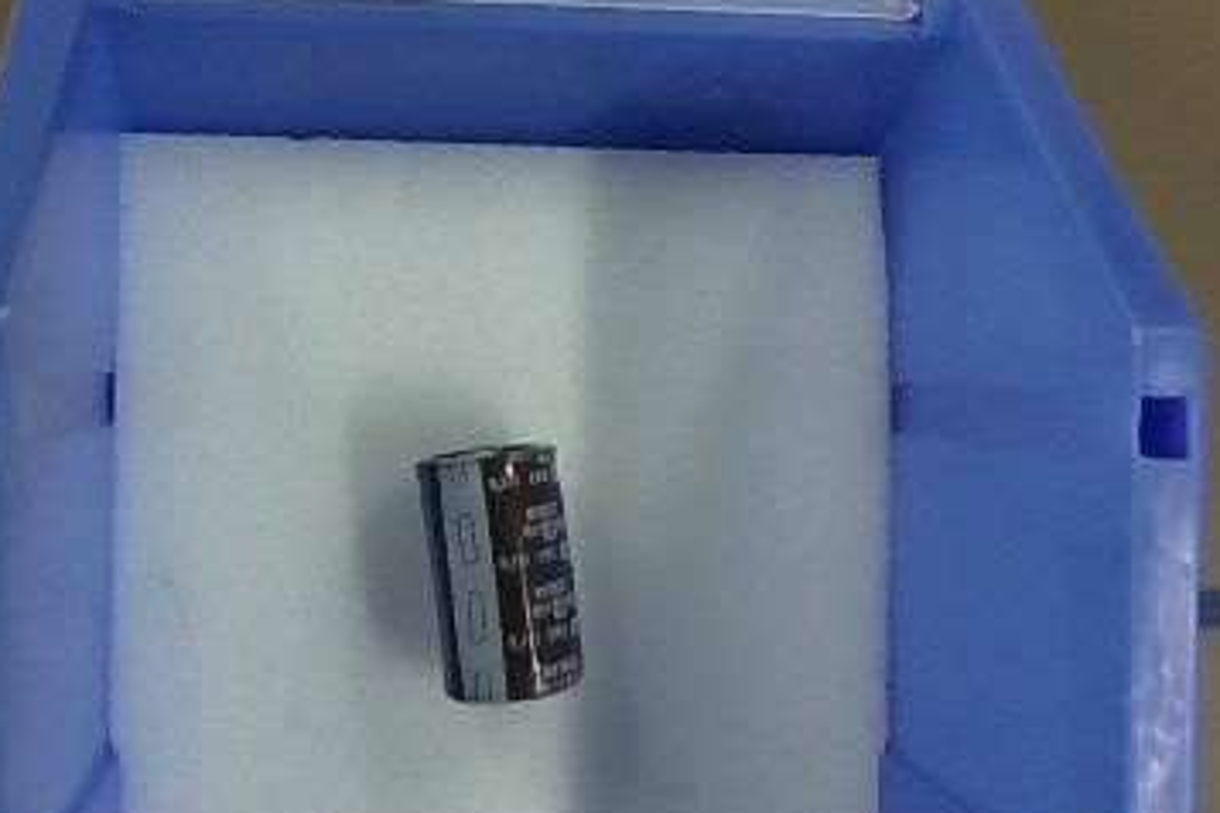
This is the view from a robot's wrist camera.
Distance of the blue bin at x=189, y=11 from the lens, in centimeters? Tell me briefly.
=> In camera coordinates, the blue bin at x=189, y=11 has a depth of 31.9 centimeters.
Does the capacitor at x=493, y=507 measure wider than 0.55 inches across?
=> yes
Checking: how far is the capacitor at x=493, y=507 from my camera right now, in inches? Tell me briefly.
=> The distance from the camera to the capacitor at x=493, y=507 is 13.0 inches.
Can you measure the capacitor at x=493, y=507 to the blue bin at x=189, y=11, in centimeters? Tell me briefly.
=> Between the capacitor at x=493, y=507 and the blue bin at x=189, y=11, the distance is 11.9 centimeters.
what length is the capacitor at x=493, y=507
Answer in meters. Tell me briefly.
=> The longest visible dimension of the capacitor at x=493, y=507 is 0.053 meters.
